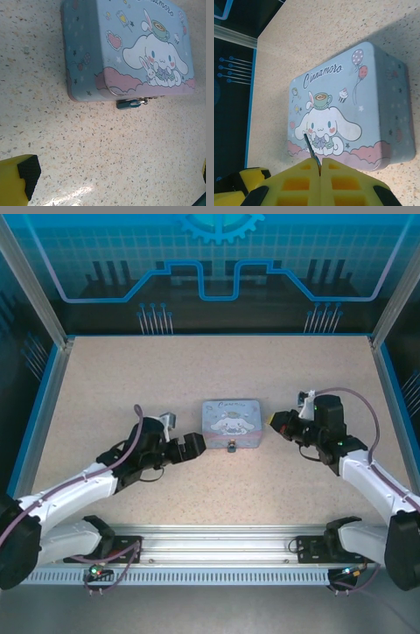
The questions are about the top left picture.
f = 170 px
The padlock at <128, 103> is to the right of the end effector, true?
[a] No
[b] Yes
b
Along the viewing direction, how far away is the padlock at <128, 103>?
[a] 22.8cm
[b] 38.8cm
a
